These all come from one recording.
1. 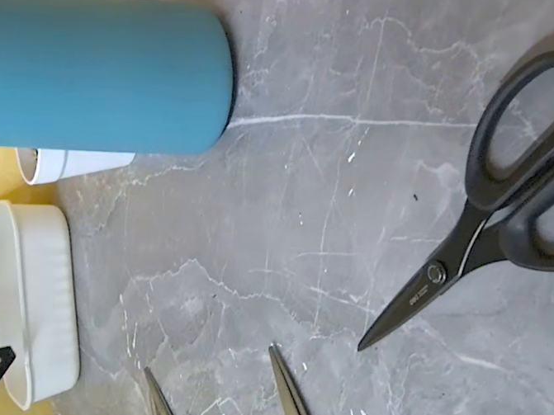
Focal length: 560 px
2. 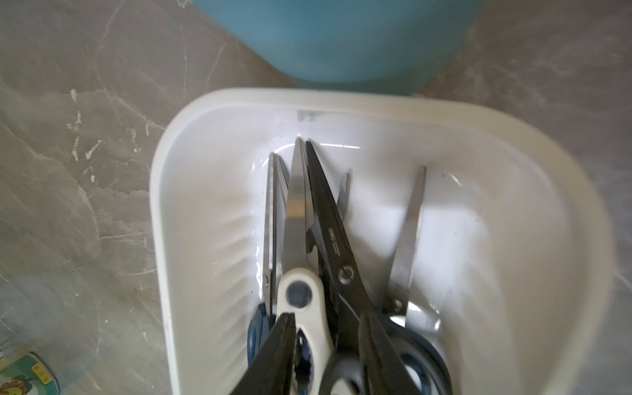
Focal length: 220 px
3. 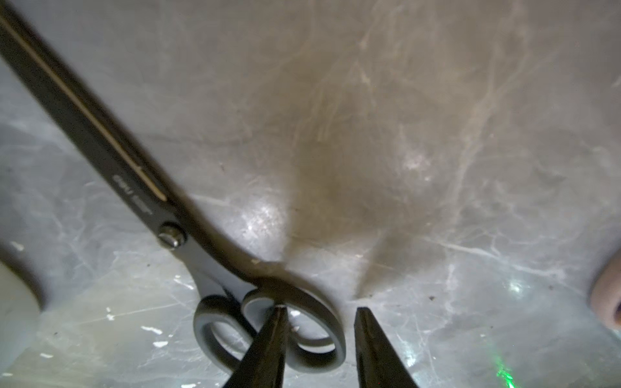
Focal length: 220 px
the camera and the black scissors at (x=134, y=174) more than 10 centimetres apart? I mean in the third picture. No
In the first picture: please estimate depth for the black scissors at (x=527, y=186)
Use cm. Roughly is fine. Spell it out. Twenty-one centimetres
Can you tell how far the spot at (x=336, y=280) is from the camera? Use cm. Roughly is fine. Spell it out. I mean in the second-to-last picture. Twelve centimetres
